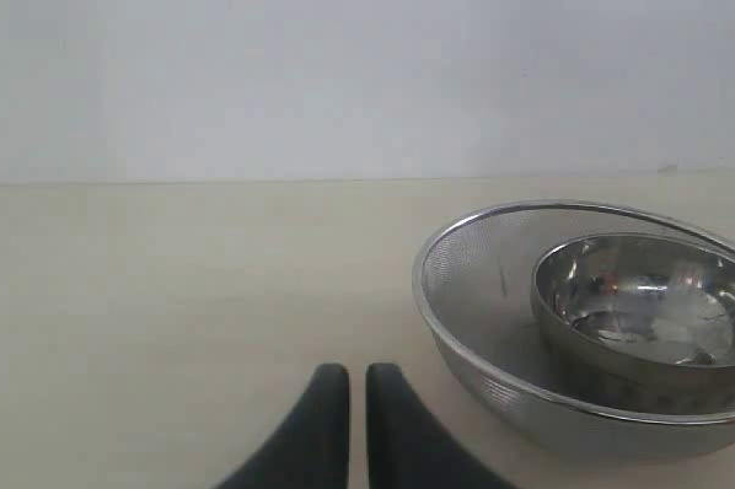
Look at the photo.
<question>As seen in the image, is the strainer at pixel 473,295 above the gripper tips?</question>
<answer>Yes.</answer>
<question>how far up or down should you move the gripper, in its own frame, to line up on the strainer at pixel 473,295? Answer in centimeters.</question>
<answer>Down 8.4 centimeters.</answer>
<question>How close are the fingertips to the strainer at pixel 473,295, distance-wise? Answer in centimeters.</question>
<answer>~28.5 centimeters.</answer>
